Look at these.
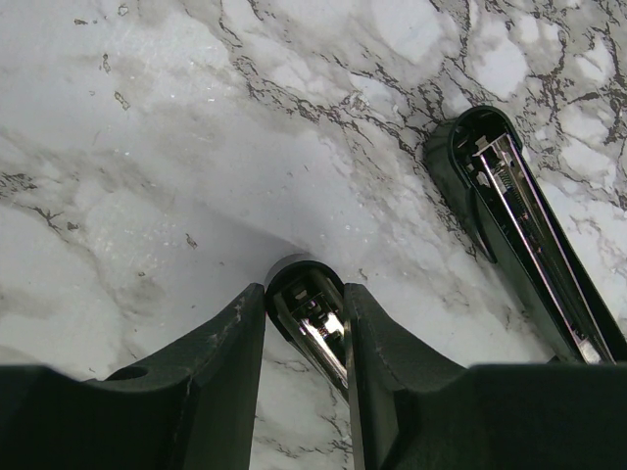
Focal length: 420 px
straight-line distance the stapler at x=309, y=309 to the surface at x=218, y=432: 8 cm
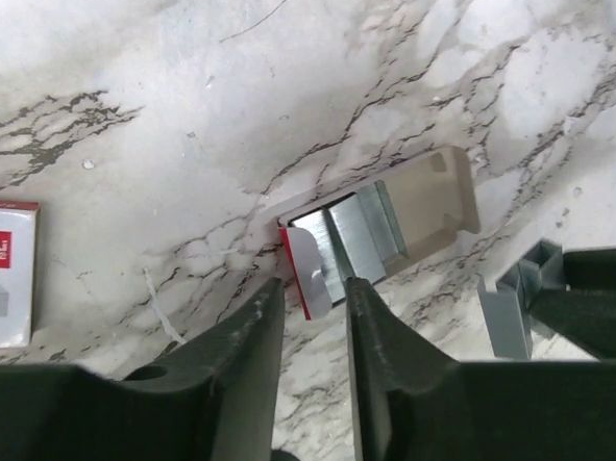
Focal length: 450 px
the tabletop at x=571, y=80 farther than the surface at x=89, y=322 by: 5 cm
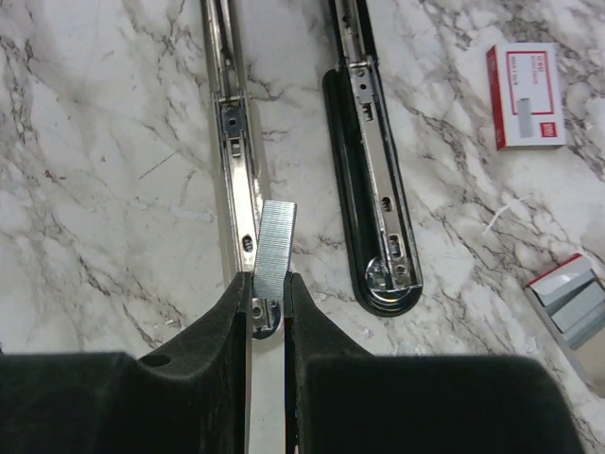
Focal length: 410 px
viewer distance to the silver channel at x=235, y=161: 24 cm
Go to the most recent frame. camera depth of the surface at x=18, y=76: 26 cm
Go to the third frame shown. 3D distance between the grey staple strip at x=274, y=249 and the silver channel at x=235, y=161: 11 cm
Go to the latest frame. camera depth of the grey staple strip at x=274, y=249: 15 cm
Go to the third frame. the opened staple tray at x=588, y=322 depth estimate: 25 cm
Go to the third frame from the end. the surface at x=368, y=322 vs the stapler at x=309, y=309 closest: the surface at x=368, y=322
